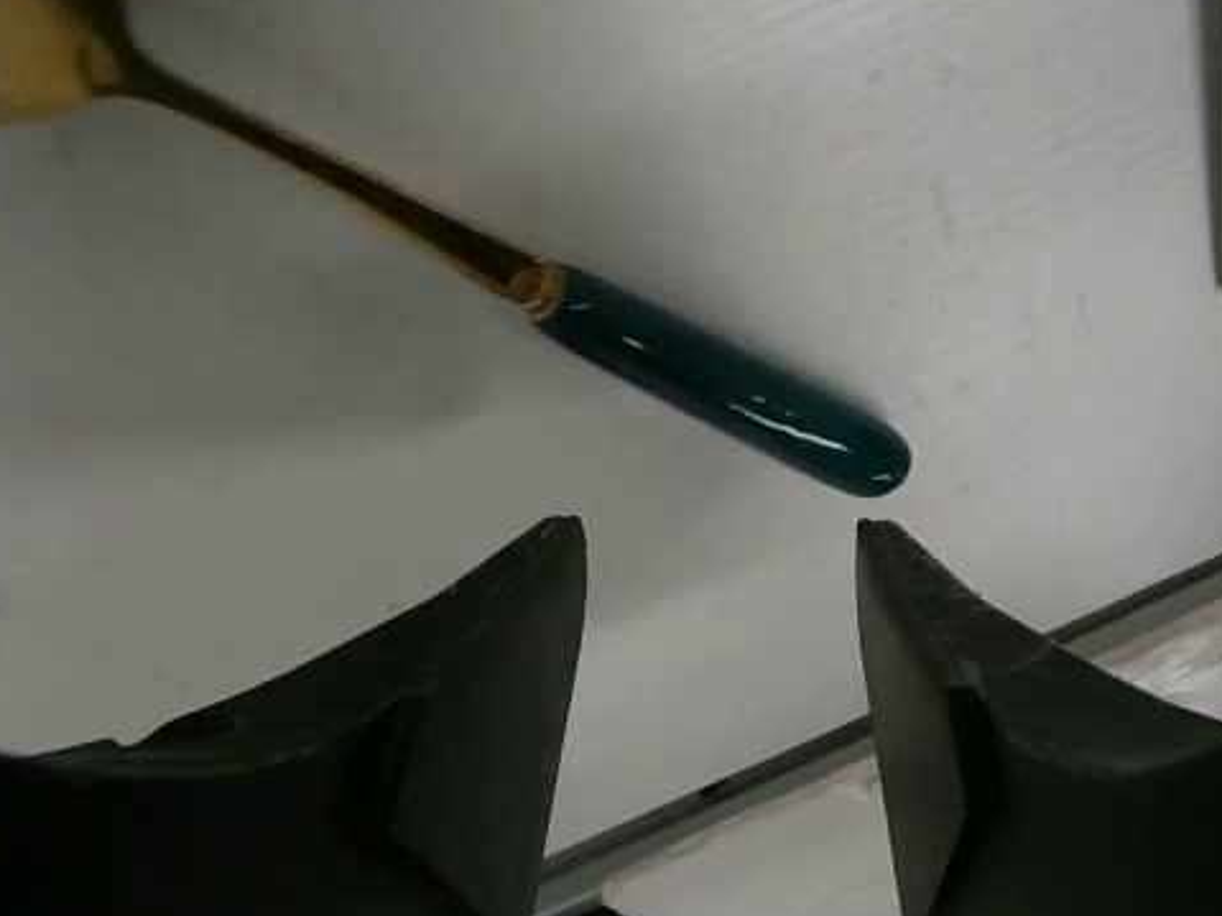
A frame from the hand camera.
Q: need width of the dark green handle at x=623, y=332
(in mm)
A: 14mm
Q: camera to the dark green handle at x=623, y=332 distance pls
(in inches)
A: 6.0in
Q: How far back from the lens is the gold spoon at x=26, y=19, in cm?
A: 10.1cm
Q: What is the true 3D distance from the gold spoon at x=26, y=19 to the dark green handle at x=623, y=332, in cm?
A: 7.9cm
